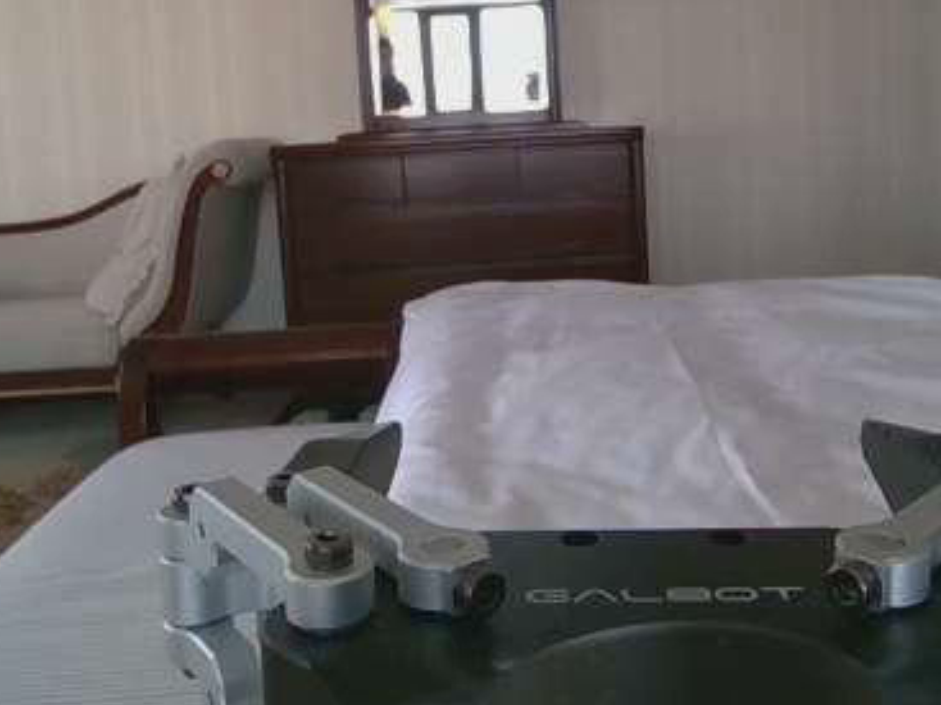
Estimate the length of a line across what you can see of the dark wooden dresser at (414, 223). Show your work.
True size ~ 112.6 cm
Endpoints: (284, 234), (641, 204)
Size in pixels = sqrt((641 - 284)**2 + (234 - 204)**2) = 358 px
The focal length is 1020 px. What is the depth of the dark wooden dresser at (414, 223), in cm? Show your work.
Distance from the camera = focal length * true size / size in pixels = 1020 * 112.6 / 358 = 320.8 cm
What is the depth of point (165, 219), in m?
2.871
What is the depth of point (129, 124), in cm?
353.1
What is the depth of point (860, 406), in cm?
100.5
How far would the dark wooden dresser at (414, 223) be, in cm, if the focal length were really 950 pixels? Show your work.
Distance from the camera = focal length * true size / size in pixels = 950 * 112.6 / 358 = 298.8 cm
